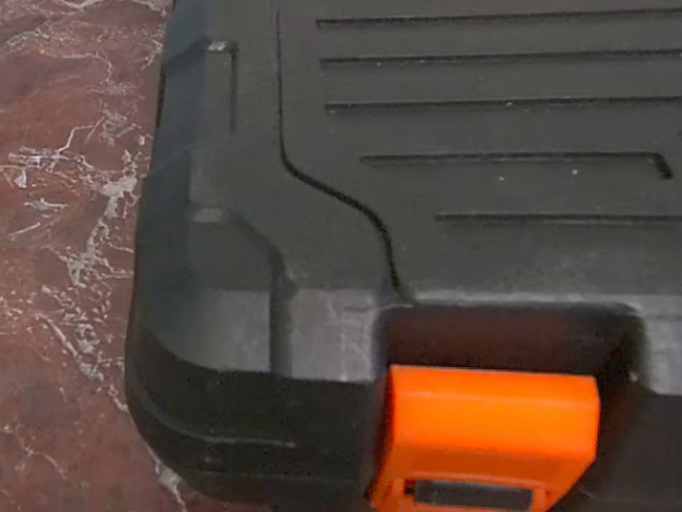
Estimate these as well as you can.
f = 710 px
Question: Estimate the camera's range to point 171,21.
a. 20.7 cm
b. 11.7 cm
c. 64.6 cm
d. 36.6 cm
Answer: a

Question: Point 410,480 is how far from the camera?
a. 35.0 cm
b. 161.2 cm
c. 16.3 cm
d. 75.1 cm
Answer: c

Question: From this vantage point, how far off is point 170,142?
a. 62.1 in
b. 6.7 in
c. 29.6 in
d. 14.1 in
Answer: b

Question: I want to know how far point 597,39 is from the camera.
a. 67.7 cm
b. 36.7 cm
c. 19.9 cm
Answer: c

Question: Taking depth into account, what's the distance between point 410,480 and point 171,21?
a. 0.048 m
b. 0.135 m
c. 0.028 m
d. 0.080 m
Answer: b

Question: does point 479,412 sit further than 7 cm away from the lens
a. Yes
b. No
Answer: a

